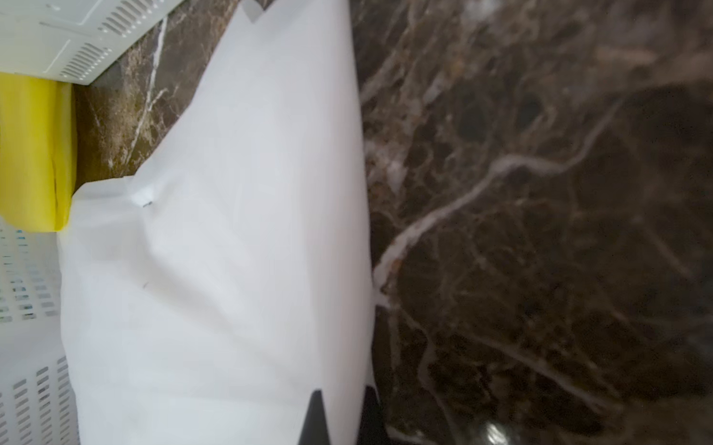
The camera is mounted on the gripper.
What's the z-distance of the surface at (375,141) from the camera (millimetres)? Approximately 100 millimetres.
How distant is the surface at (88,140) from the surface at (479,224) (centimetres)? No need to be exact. My estimate is 29 centimetres.
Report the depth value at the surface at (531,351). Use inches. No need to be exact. 3 inches from the camera.
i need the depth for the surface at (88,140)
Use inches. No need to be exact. Around 9 inches.
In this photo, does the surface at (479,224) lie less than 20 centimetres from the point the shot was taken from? Yep.
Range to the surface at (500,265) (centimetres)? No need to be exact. Roughly 9 centimetres.
